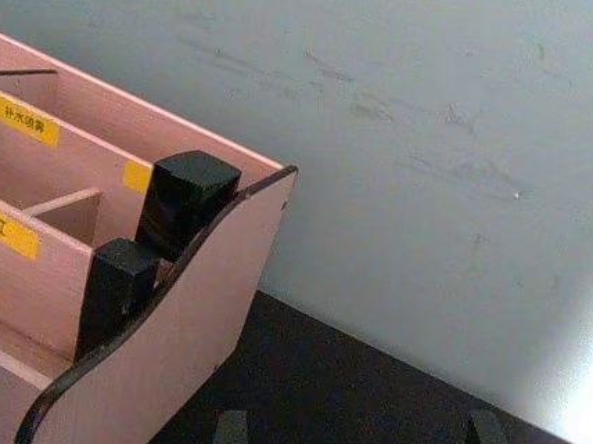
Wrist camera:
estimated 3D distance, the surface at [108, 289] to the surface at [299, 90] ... 241 mm
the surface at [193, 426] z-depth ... 304 mm
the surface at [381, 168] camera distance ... 400 mm
